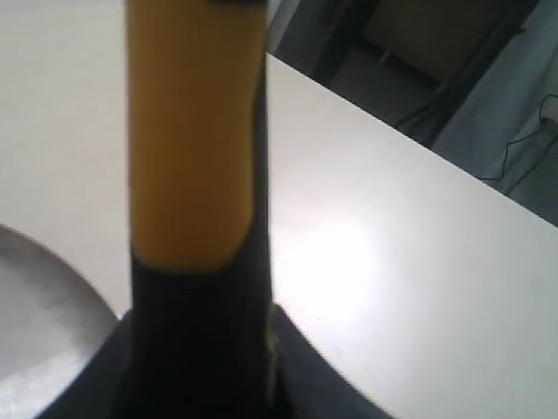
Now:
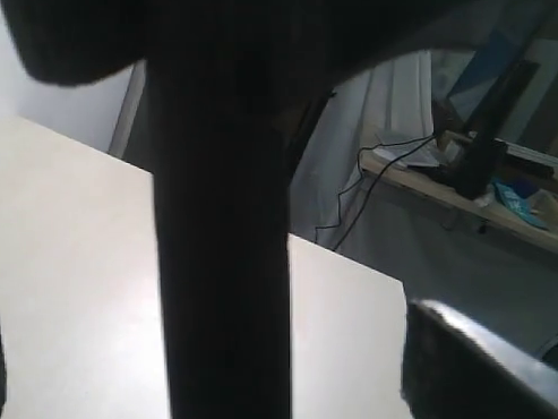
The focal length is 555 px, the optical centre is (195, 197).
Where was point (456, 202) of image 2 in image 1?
out of view
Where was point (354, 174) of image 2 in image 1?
[531, 125]
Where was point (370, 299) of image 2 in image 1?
[547, 259]
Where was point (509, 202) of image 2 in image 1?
out of view
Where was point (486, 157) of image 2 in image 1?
out of view
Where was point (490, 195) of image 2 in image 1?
out of view
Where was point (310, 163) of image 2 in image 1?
[473, 108]
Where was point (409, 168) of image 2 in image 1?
out of view
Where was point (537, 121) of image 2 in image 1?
out of view
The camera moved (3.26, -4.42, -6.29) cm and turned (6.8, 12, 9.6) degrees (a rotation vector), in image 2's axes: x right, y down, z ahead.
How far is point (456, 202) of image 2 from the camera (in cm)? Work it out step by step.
Match in image 1: out of view, so can't triangulate
Depth by eye ≈ 132.3 cm
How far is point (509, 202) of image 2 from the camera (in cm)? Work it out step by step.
Match in image 1: out of view, so can't triangulate
Depth by eye ≈ 134.2 cm
